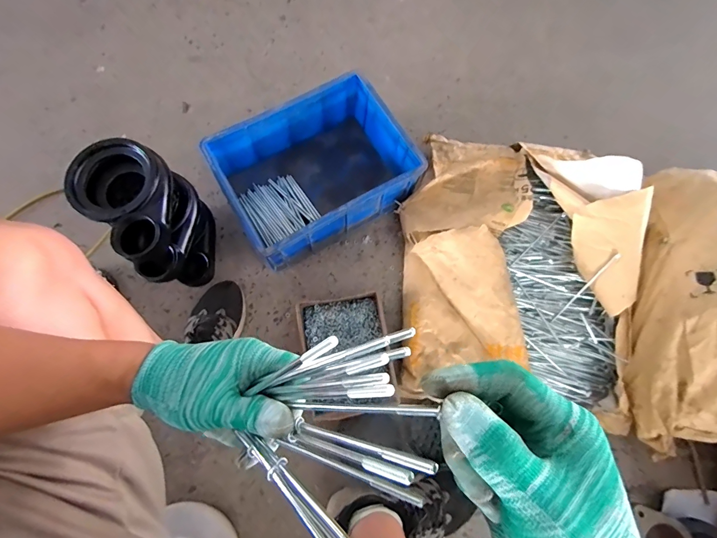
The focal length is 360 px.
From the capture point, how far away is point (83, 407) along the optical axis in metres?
0.285

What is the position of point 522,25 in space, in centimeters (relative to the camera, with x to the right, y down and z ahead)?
(49.1, -72.8, 108.0)

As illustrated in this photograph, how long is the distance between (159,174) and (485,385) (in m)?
0.610

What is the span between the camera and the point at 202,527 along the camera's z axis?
2.232ft

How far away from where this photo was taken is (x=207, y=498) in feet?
2.289

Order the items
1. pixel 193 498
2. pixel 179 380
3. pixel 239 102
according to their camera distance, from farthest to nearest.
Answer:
pixel 239 102 > pixel 193 498 > pixel 179 380

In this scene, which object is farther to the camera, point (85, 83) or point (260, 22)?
point (260, 22)

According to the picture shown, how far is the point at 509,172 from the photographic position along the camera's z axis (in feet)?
2.699

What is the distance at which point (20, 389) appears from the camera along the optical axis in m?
0.259

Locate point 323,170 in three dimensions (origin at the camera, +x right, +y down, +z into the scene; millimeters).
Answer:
(-87, -247, 904)

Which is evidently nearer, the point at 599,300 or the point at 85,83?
the point at 599,300

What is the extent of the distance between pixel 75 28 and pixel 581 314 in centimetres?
149.9

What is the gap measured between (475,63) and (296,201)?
666 mm

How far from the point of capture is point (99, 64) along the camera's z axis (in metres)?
0.947

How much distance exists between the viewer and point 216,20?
3.407 feet

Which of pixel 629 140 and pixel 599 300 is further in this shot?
pixel 629 140

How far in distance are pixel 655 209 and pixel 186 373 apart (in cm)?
92.6

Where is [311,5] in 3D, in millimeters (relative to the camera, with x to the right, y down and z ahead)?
(-138, -774, 1060)

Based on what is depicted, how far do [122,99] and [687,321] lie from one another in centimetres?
134.4

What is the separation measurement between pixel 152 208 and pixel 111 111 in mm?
526

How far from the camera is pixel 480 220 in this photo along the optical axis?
2.538ft

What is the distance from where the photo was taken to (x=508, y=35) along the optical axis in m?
1.074

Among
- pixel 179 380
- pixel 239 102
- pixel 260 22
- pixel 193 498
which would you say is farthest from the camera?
pixel 260 22
